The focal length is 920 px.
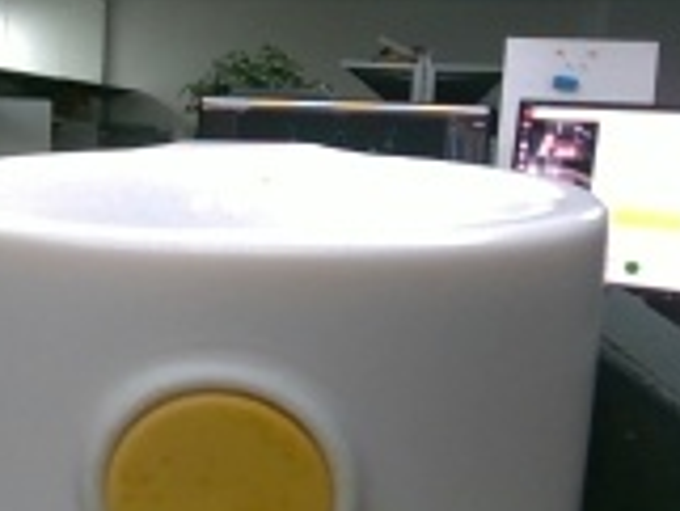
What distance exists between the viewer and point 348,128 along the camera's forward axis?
215.7 centimetres

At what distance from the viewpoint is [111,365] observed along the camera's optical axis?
5.9cm

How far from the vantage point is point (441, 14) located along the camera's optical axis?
19.209ft

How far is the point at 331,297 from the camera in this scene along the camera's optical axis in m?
0.059

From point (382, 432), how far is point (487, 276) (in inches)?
0.49

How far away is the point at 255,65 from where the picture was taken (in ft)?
13.315

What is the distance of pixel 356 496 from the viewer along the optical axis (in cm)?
6.2

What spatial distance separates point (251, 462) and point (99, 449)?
1.0 centimetres

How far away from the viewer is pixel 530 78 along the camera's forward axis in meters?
4.156

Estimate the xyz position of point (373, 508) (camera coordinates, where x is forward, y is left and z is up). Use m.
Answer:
(0.063, -0.002, -0.017)

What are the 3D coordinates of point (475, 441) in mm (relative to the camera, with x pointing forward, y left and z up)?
(66, -9, -13)

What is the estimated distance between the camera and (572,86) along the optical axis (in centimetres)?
414.2

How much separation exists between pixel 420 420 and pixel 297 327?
0.42 inches

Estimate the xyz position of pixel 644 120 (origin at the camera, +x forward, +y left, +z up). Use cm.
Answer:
(208.5, -60.7, 28.0)

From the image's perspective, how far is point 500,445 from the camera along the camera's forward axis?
0.222ft
